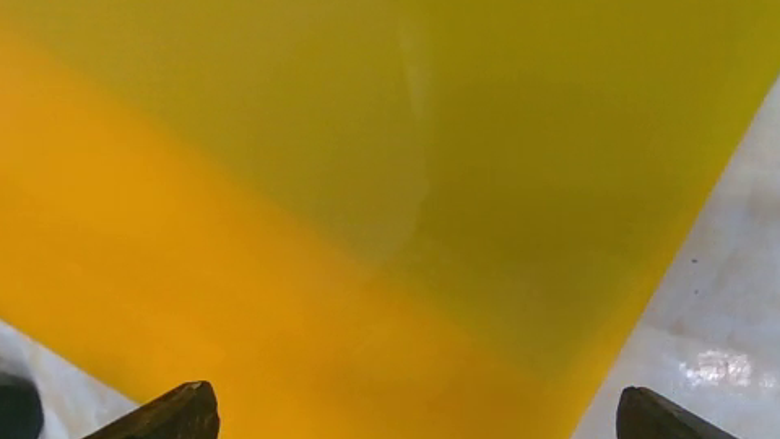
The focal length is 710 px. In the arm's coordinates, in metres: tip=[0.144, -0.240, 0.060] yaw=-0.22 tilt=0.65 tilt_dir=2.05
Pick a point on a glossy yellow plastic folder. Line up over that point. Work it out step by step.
Glossy yellow plastic folder: pixel (306, 161)
Going straight down, the gripper lands at: (484, 333)
Gap right in the image ≈ -0.050 m
Gap up in the image ≈ 0.042 m
Image right, in the arm's axes = (cos(yaw), sin(yaw)) = (cos(-0.22), sin(-0.22)) = (0.976, -0.218)
Image up, in the arm's axes = (-sin(yaw), cos(yaw)) = (0.218, 0.976)
Move = gap right × image right + gap up × image up = -0.050 × (0.976, -0.218) + 0.042 × (0.218, 0.976) = (-0.040, 0.052) m
Goal = tip + move = (0.144, -0.240) + (-0.040, 0.052) = (0.104, -0.188) m
Length of the move = √((-0.040)² + 0.052²) = 0.066 m
Lined up before moving (within 0.02 m)? 0.066 ≥ 0.02, so no
